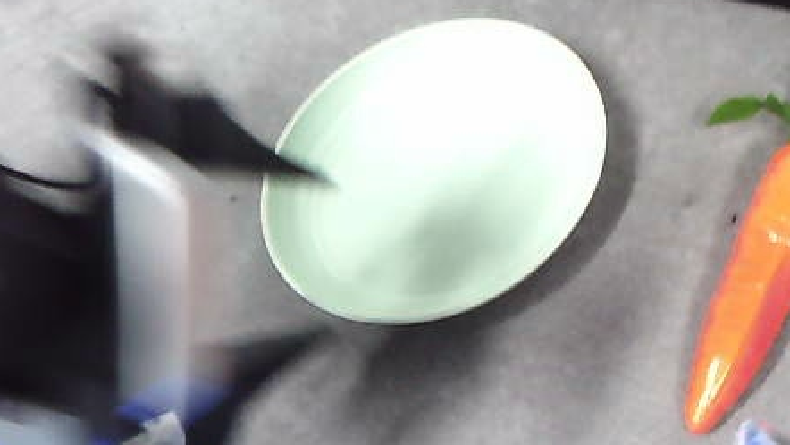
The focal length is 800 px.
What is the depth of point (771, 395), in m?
0.349
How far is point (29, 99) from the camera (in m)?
0.633
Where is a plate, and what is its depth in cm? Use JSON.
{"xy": [458, 138], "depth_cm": 47.4}
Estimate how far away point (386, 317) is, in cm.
41.9
